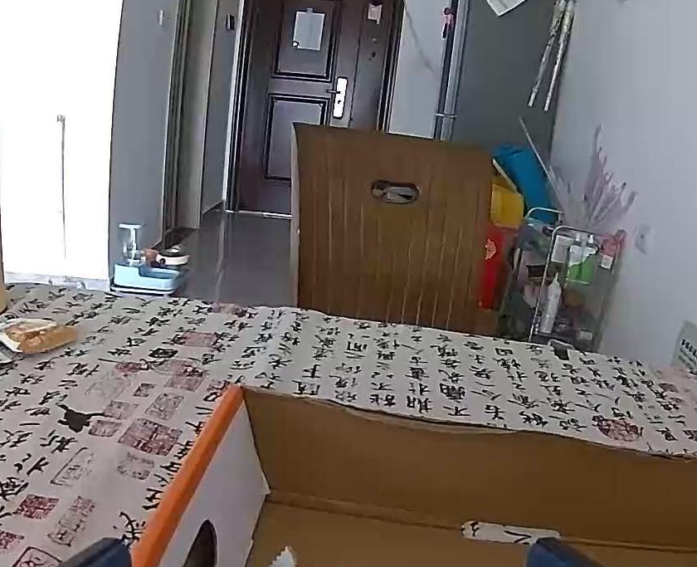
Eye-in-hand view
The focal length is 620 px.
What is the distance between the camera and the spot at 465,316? Depth: 47.0in.
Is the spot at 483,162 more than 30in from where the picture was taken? yep
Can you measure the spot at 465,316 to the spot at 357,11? Estimated: 147.7in.
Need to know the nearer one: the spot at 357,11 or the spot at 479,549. the spot at 479,549
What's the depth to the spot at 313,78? 175.6in from the camera.
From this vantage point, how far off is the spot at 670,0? Its depth is about 64.4in.
